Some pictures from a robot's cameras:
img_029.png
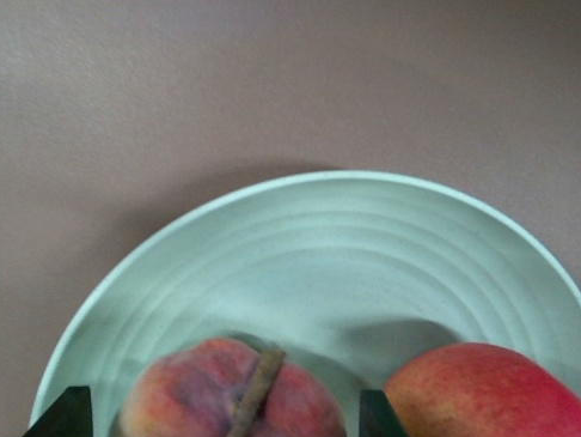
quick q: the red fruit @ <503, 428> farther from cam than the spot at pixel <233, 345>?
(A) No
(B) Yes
(A)
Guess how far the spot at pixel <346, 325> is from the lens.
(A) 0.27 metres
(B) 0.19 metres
(B)
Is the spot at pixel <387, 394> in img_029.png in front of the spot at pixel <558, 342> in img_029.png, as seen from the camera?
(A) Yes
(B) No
(A)
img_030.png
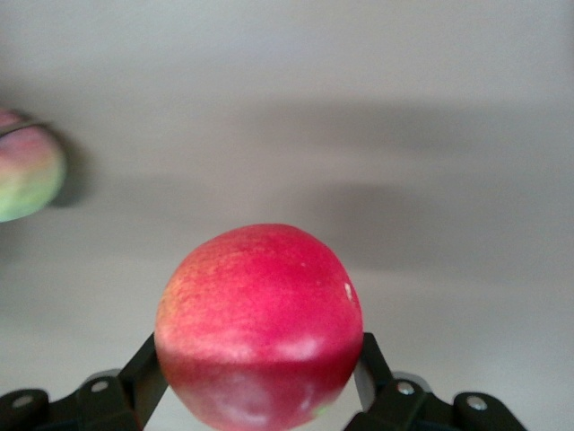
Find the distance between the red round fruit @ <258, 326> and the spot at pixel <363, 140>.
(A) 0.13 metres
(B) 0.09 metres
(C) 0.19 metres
(C)
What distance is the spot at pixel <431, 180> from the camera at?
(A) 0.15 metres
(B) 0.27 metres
(B)
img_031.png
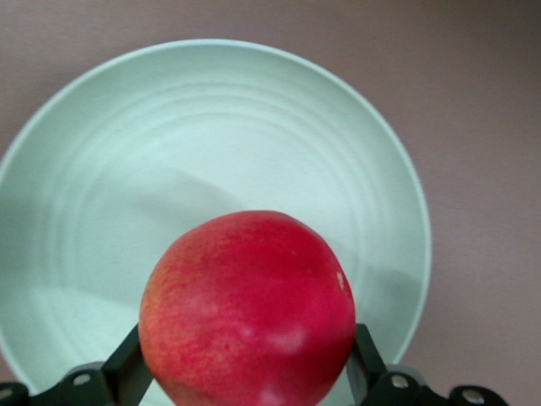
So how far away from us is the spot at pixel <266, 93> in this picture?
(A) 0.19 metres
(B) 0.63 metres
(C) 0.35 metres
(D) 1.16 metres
(A)
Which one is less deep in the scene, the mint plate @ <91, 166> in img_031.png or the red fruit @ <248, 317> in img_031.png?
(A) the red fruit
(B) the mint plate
(A)
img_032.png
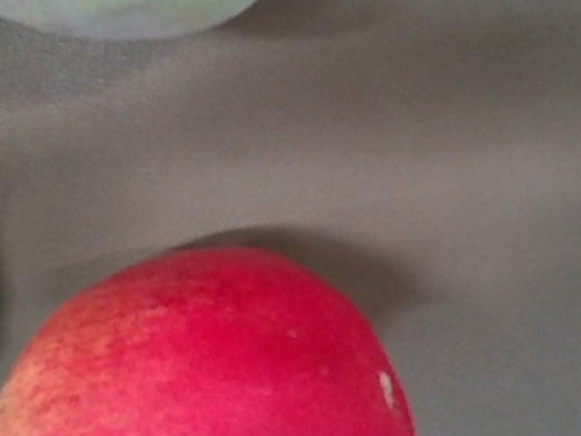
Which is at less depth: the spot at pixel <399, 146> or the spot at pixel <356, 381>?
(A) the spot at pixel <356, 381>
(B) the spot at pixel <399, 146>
(A)
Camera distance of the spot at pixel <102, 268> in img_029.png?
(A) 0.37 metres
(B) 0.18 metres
(B)
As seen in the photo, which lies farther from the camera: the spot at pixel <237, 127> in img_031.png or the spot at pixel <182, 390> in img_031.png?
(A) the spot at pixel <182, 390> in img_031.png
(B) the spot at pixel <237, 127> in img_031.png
(B)
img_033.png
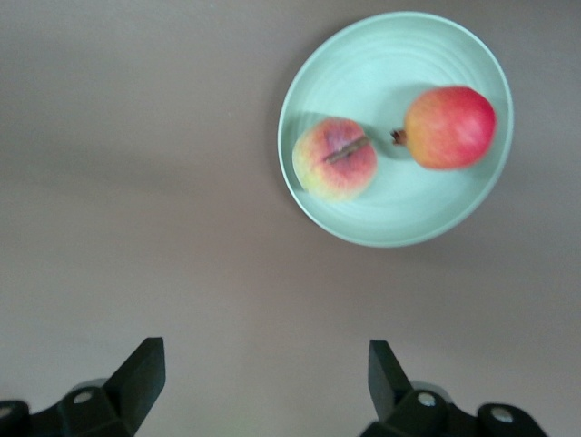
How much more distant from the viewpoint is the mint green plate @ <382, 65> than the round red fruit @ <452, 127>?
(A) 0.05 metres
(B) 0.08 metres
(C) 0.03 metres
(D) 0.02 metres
(A)
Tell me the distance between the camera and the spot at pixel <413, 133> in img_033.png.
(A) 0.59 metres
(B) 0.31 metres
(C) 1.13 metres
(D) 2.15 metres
(B)
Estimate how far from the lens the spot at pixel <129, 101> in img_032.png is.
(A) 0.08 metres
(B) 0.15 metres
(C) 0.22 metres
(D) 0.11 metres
(B)
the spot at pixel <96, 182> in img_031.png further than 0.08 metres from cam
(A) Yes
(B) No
(A)
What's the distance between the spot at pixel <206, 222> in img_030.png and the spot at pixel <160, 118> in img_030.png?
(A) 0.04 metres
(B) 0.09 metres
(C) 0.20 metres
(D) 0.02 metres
(B)
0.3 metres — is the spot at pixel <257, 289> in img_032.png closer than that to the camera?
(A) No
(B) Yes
(B)
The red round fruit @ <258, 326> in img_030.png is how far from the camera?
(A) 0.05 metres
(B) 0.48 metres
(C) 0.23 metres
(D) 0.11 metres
(D)
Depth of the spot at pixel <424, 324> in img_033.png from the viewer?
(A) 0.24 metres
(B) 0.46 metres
(B)
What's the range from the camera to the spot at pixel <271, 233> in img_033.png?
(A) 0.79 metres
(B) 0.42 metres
(B)
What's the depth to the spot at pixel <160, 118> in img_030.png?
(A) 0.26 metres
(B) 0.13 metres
(A)
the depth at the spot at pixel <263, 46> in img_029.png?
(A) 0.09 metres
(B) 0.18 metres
(B)
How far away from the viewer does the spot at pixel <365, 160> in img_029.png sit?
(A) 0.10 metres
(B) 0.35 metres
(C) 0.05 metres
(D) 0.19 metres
(D)
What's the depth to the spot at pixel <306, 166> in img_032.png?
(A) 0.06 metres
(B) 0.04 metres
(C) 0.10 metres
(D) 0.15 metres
(D)
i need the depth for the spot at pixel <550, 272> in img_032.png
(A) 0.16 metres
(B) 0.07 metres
(A)
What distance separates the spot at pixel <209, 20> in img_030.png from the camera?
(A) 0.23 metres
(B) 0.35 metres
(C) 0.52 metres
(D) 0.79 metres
(A)
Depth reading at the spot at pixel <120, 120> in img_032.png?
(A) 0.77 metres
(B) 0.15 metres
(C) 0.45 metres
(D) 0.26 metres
(B)
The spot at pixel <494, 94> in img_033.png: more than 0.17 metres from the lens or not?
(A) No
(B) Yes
(B)
